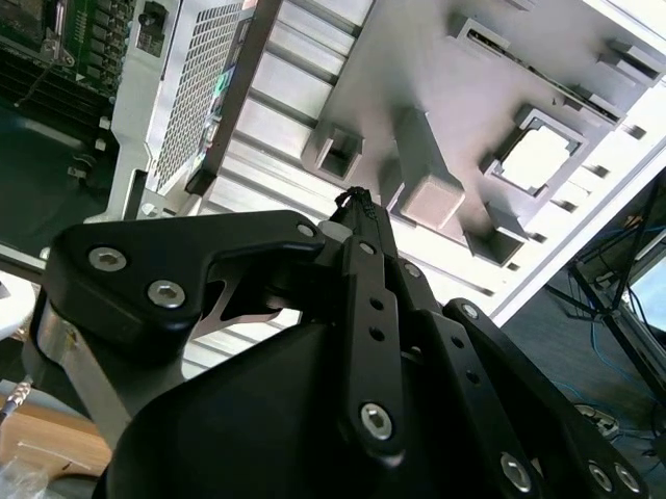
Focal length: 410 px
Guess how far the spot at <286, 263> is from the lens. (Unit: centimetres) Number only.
11.1
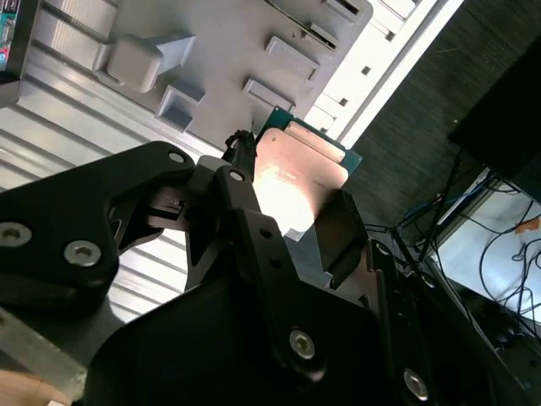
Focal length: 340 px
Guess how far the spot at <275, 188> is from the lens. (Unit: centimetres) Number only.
15.4
